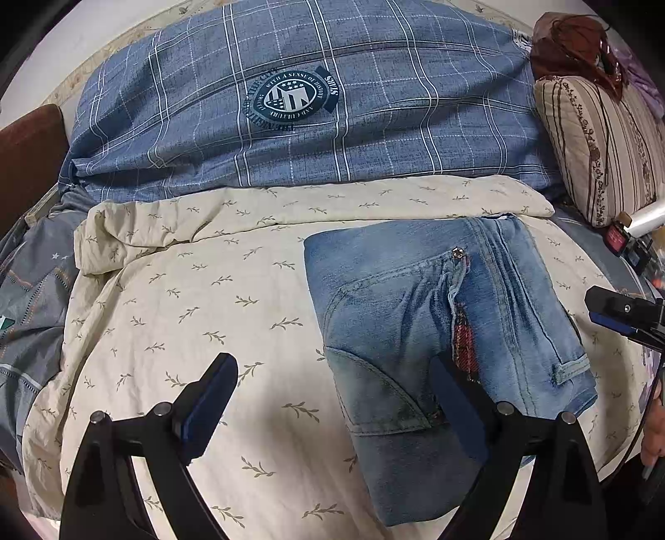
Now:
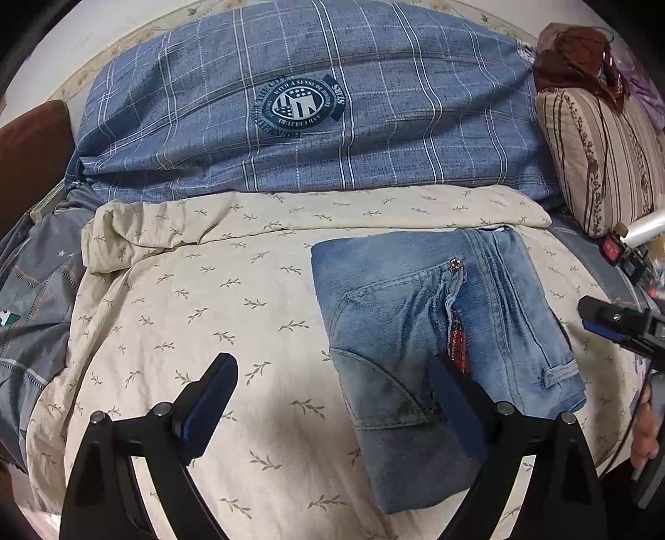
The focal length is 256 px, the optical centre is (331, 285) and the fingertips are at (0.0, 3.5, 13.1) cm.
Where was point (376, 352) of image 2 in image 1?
[372, 350]
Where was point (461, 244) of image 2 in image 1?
[462, 232]
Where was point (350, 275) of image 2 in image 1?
[345, 268]
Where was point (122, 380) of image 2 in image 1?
[113, 383]
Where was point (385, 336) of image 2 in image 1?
[382, 332]
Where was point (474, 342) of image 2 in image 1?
[480, 337]
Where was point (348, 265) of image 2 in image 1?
[342, 257]
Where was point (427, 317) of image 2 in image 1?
[428, 311]
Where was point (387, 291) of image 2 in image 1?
[384, 284]
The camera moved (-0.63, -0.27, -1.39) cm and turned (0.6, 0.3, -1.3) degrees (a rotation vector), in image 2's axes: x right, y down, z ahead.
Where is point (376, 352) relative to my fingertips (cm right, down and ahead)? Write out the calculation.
Same point in image 1: (372, 350)
Lens distortion: small
With the camera's turn undone = (372, 350) rotated by (-0.6, -0.3, 1.3) degrees = (369, 354)
Disparity in x = 369 - 376 = -7 px, too small to triangulate
Estimated depth ~ 15.7 cm
Right of the camera ~ 2.9 cm
Down from the camera ~ 4.2 cm
Offset = (right, down, depth) - fingertips = (2.9, 4.2, 15.7) - (0.0, 3.5, 13.1) = (2.9, 0.7, 2.6) cm
Would closing now pinch that exact spot? no
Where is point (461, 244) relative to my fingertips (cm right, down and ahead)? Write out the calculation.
Same point in image 1: (462, 232)
Lens distortion: too large to triangulate
Estimated depth ~ 19.7 cm
Right of the camera ~ 11.1 cm
Down from the camera ~ -3.5 cm
Offset = (right, down, depth) - fingertips = (11.1, -3.5, 19.7) - (0.0, 3.5, 13.1) = (11.1, -7.0, 6.6) cm
Would closing now pinch that exact spot? no
